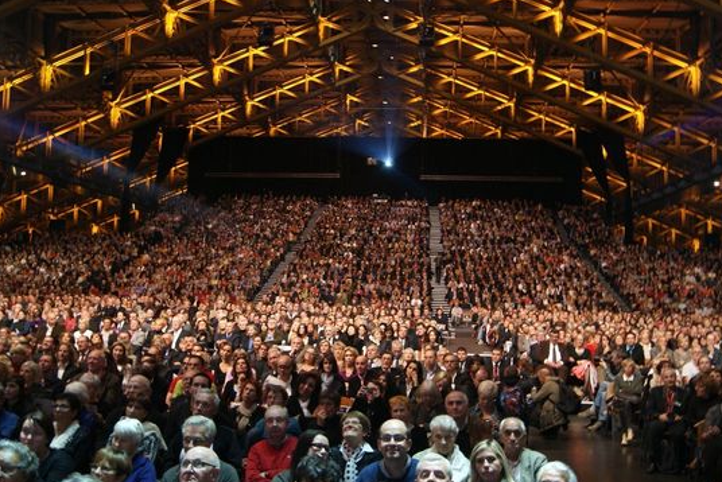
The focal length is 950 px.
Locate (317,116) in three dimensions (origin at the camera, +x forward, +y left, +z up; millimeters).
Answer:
(42404, 1947, 5540)

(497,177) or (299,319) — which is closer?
(299,319)

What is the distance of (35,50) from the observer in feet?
84.9

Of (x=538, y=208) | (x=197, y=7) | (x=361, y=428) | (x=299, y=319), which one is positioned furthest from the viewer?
(x=538, y=208)

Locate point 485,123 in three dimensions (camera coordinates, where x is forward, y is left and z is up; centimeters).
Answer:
(4204, -549, 519)

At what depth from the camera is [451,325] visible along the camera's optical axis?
22947 mm

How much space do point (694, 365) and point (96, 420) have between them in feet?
29.2

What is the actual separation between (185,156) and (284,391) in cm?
3579

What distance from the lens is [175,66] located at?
31.3 metres

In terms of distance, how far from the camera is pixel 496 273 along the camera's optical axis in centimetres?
2682

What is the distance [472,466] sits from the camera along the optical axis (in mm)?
4709

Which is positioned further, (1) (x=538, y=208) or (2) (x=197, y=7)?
(1) (x=538, y=208)

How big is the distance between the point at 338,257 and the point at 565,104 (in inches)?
341

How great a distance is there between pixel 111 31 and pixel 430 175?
17.8m

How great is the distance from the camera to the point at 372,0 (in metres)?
27.6

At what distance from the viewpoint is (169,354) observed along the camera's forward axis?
12.9m

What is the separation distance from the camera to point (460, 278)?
2644 cm

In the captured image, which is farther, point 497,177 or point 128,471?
point 497,177

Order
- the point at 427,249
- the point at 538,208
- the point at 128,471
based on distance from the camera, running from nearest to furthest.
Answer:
the point at 128,471, the point at 427,249, the point at 538,208

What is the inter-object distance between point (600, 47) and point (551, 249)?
6.76 metres

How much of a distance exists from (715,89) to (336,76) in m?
13.4

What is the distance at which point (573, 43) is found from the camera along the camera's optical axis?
24.1 m

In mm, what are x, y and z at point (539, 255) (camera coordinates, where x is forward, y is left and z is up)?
(29218, -5462, -433)
